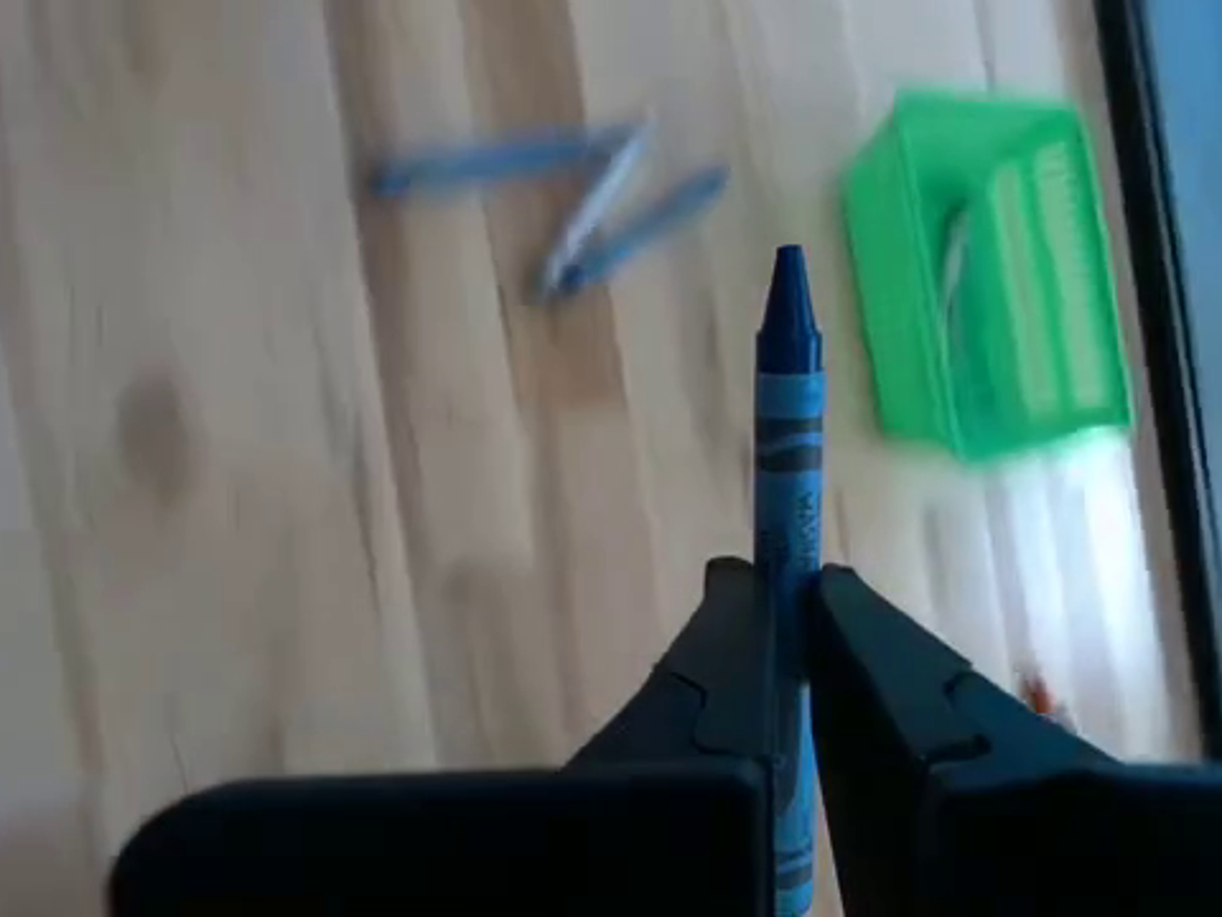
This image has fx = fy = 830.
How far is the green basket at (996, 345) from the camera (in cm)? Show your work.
True size ≈ 11.7 cm
Edge pixels: (860, 289), (1106, 250)
Size in the image = √((1106 − 860)² + (289 − 250)²) = 249 px
Distance = focal length × true size ÷ size in the image = 830 × 11.7 ÷ 249 = 39.0 cm
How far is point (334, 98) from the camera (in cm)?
27.4
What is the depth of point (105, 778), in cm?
23.4
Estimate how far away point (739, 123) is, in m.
0.351
